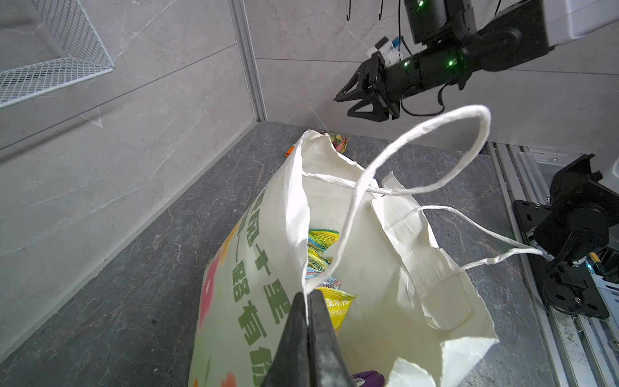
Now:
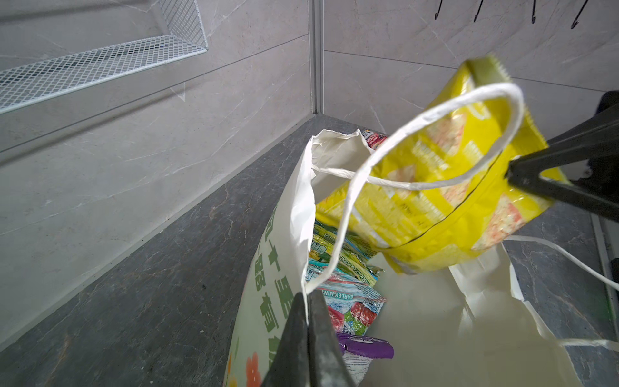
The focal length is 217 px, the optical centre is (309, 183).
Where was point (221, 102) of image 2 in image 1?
[149, 123]
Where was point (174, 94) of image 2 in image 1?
[87, 121]
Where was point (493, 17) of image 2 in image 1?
[394, 14]
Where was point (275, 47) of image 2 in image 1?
[201, 60]
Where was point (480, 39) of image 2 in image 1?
[388, 34]
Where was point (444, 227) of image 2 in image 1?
moved
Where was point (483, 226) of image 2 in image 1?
moved
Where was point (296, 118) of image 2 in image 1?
[239, 129]
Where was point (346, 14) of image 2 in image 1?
[269, 22]
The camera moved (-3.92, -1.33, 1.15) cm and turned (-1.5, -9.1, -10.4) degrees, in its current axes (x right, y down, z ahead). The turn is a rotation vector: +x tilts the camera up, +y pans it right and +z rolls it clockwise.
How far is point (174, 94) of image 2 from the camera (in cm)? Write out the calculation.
In image 1: (87, 121)
Lens distortion: small, but non-square pixels can throw off triangulation
Depth by eye ≈ 42.3 cm
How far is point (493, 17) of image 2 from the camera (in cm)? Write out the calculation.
In image 1: (394, 14)
Lens distortion: small, but non-square pixels can throw off triangulation
Depth by eye ≈ 44.9 cm
